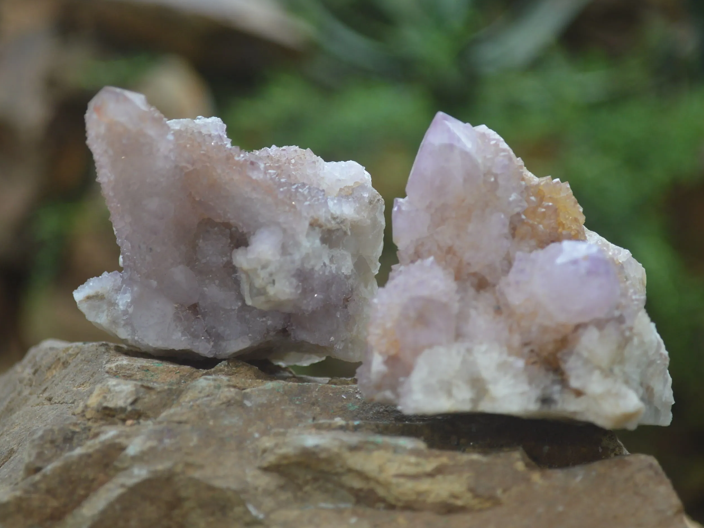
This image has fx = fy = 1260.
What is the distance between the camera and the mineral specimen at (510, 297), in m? Approximately 0.216 metres.
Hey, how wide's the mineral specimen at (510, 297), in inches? Maybe 2.4 inches.
